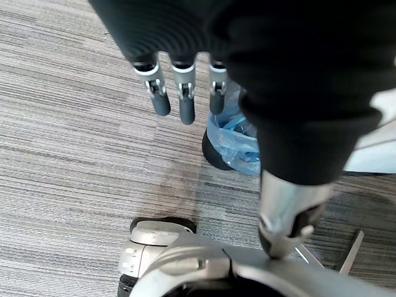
[INFO] the bin located at x=233, y=145 camera depth: 12.3 in
[INFO] the surface at x=207, y=183 z distance from camera: 23.4 in
[INFO] camera range to the surface at x=69, y=68: 23.0 in
[INFO] sensor-to-surface at x=107, y=243 distance: 20.0 in
